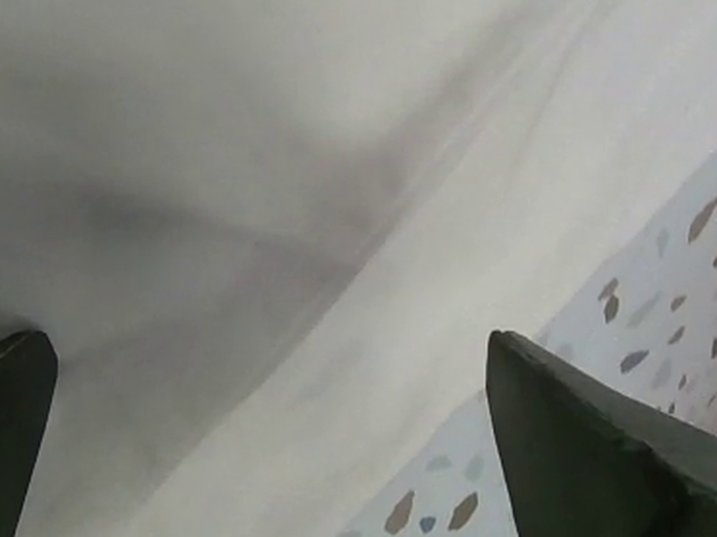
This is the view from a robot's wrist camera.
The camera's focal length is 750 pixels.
Question: Work out how far the point at <317, 310> is from the camera's viewpoint. (in inches)
Answer: 7.6 inches

Question: What's the z-distance of the point at <446, 112> from the camera, in inches?
Answer: 7.2 inches

Question: depth from camera for the point at <212, 524>
(in inches)
Answer: 8.4 inches

Question: How far is it from the point at <317, 310> over to the point at <455, 322>, in inches?
Answer: 2.2 inches

Question: How much is the distance from the point at <424, 255> to the point at <139, 181>, in inches?
Answer: 3.5 inches

Question: Figure out whether the point at <455, 322> or the point at <139, 181> is nearer the camera.
Answer: the point at <139, 181>

